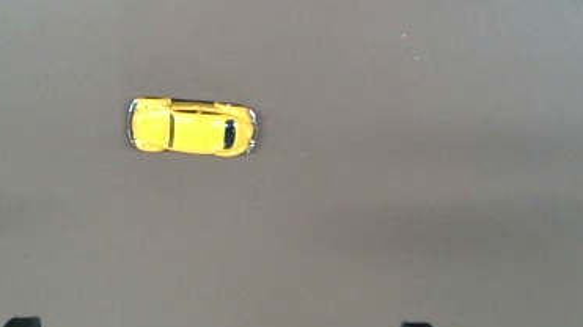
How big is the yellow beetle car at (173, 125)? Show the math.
True size ≈ 11.2 cm
Endpoints: (127, 123), (256, 131)
Size in the image = sqrt((256 - 127)^2 + (131 - 123)^2) = 129 px
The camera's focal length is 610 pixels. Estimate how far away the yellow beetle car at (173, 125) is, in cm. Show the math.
Depth = focal length * true size / size in the image = 610 * 11.2 / 129 = 53.0 cm
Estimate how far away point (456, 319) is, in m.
0.585
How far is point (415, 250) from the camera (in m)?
0.572
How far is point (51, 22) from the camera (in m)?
0.531
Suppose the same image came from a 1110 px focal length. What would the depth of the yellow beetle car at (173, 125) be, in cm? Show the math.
Depth = focal length * true size / size in the image = 1110 * 11.2 / 129 = 96.4 cm
